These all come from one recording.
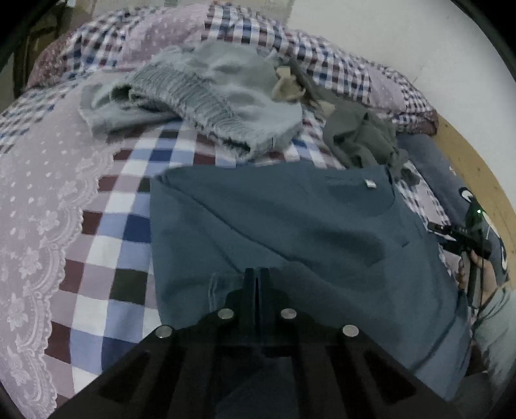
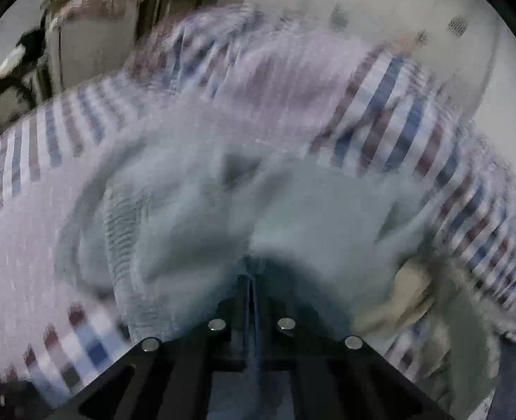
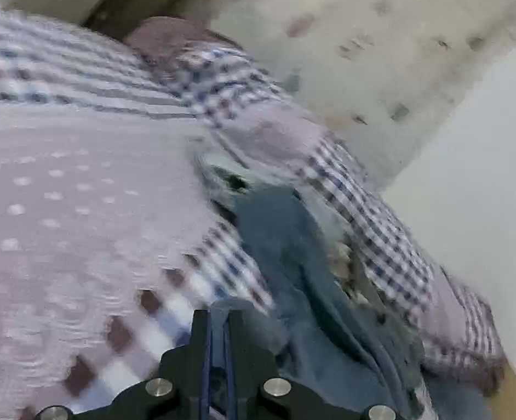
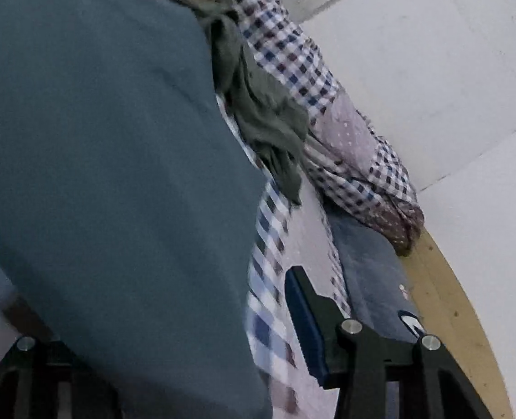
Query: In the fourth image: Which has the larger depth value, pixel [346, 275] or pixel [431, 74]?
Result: That would be pixel [431, 74].
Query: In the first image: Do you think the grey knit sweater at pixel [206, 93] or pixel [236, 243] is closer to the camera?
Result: Pixel [236, 243], it seems.
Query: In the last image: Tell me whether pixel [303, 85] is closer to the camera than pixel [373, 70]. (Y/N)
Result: Y.
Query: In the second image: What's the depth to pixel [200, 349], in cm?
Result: Somewhere near 5.8 cm.
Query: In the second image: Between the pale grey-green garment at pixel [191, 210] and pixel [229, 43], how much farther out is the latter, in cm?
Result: Depth difference is 21.0 cm.
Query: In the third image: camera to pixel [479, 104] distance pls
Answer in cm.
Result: About 126.0 cm.
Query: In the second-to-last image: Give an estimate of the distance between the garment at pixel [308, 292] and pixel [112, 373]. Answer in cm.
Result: Somewhere around 37.9 cm.
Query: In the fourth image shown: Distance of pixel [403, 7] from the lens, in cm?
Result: The depth is 93.2 cm.
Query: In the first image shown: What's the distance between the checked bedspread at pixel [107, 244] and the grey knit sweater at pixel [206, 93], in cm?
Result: I'd say 20.0 cm.
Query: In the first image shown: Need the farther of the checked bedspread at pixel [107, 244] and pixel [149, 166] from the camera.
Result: I think pixel [149, 166].
